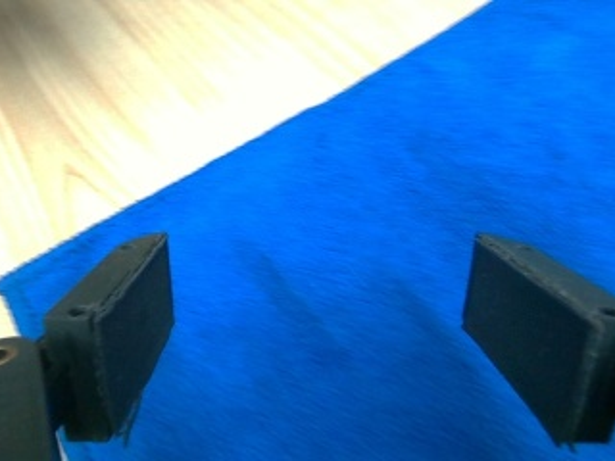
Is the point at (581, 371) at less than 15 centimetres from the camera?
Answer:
Yes
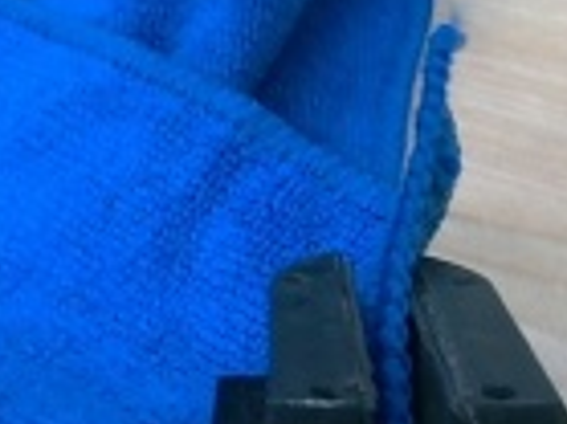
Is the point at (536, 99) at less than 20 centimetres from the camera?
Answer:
Yes
